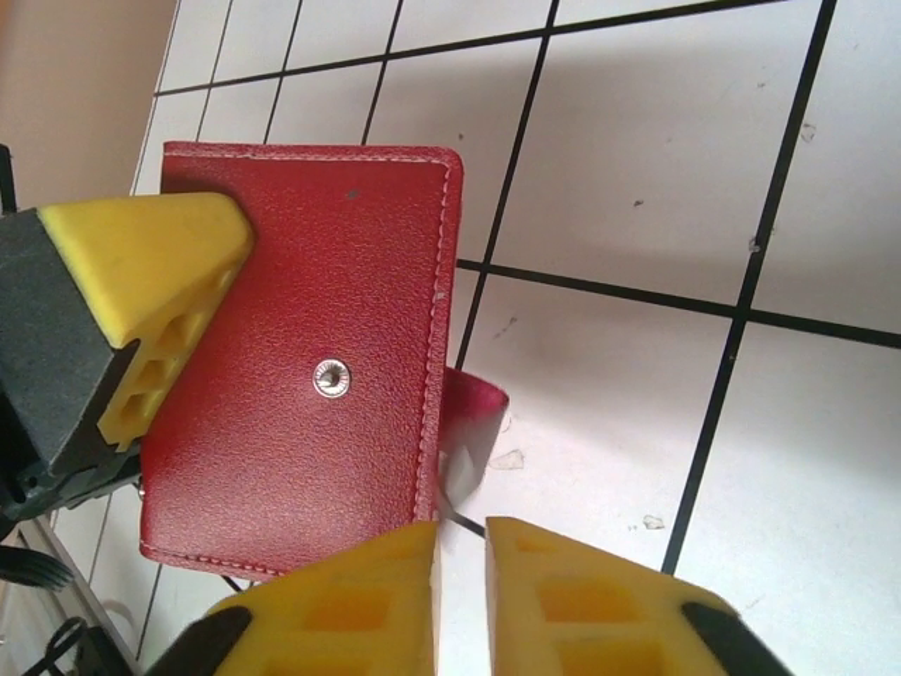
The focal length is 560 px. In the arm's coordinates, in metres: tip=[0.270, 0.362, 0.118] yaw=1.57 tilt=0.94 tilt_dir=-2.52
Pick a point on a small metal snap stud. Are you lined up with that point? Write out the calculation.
Small metal snap stud: pixel (332, 373)
Where the gripper would land, going straight down: (673, 515)
Error right in the image ≈ -0.038 m
Error up in the image ≈ 0.036 m
Image right, in the arm's axes = (cos(yaw), sin(yaw)) = (cos(1.57), sin(1.57)) = (0.001, 1.000)
Image up, in the arm's axes = (-sin(yaw), cos(yaw)) = (-1.000, 0.001)
Move = error right · image right + error up · image up = -0.038 · (0.001, 1.000) + 0.036 · (-1.000, 0.001) = (-0.036, -0.038) m
Goal = tip + move = (0.270, 0.362) + (-0.036, -0.038) = (0.234, 0.324) m
Distance to move = √((-0.036)² + (-0.038)²) = 0.052 m
Lined up (within 0.02 m)? 0.052 ≥ 0.02, so no
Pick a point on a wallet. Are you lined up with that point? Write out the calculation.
Wallet: pixel (299, 435)
Where the gripper would land, going straight down: (673, 515)
Error right in the image ≈ -0.048 m
Error up in the image ≈ 0.022 m
Image right, in the arm's axes = (cos(yaw), sin(yaw)) = (cos(1.57), sin(1.57)) = (0.001, 1.000)
Image up, in the arm's axes = (-sin(yaw), cos(yaw)) = (-1.000, 0.001)
Move = error right · image right + error up · image up = -0.048 · (0.001, 1.000) + 0.022 · (-1.000, 0.001) = (-0.022, -0.048) m
Goal = tip + move = (0.270, 0.362) + (-0.022, -0.048) = (0.248, 0.314) m
Distance to move = √((-0.022)² + (-0.048)²) = 0.053 m
Lined up (within 0.02 m)? 0.053 ≥ 0.02, so no
